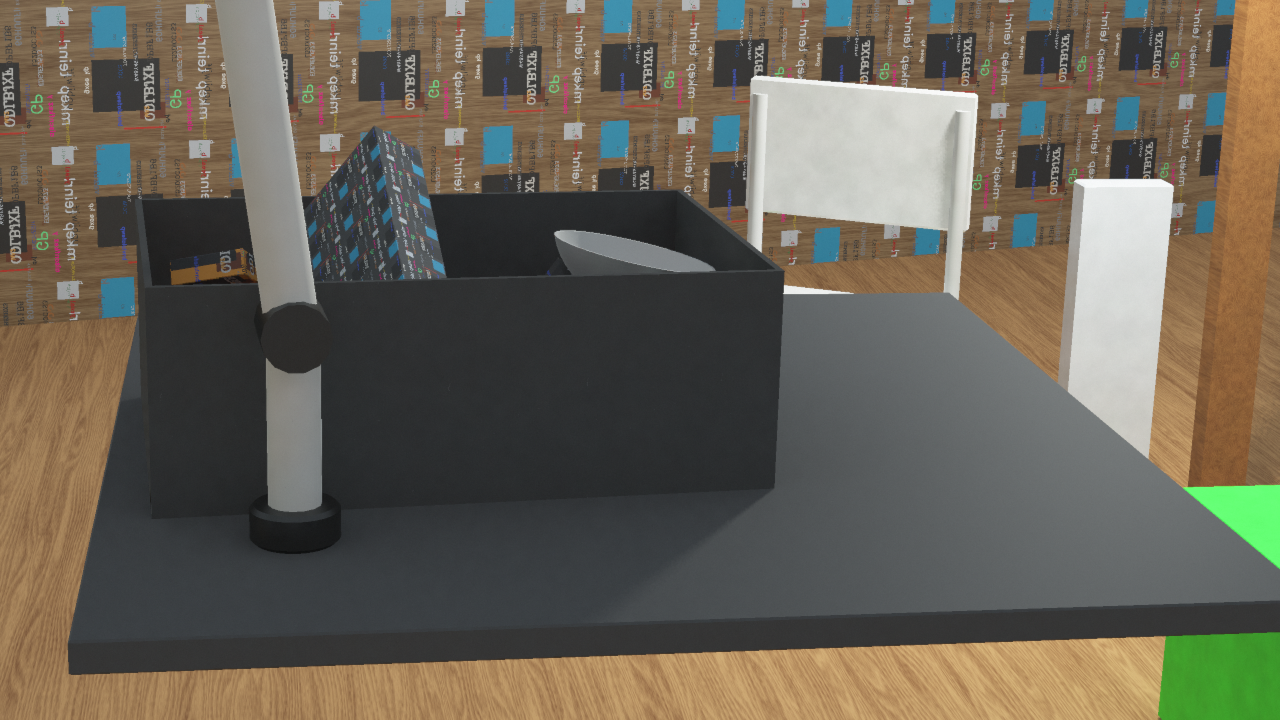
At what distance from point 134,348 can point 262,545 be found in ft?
2.336

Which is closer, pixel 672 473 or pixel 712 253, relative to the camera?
pixel 672 473

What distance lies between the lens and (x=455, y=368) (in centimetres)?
212.5

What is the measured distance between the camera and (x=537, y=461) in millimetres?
2169

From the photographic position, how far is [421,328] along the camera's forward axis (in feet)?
6.912

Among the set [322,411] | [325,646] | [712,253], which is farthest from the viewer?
[712,253]

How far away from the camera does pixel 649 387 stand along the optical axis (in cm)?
217.5

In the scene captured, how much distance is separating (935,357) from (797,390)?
238 mm

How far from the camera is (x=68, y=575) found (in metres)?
3.982

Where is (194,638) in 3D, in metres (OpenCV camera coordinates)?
(-0.359, 0.225, 1.831)

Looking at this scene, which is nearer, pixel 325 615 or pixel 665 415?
pixel 325 615

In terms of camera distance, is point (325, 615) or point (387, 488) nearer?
point (325, 615)

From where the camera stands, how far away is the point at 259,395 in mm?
2088

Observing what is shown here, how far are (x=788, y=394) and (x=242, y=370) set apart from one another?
28.11 inches

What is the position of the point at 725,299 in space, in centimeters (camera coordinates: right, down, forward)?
(8.2, -5.8, 216.9)

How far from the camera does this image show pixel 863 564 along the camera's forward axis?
2.035m

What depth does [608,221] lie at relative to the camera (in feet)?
8.309

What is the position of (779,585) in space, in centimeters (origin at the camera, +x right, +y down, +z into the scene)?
(12.2, 19.7, 197.9)

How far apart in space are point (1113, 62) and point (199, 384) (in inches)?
201.34

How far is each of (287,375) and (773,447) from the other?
0.503 m

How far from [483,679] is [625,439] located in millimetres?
1498

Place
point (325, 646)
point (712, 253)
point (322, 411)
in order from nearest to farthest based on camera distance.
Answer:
point (325, 646), point (322, 411), point (712, 253)

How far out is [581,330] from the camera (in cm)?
214.4
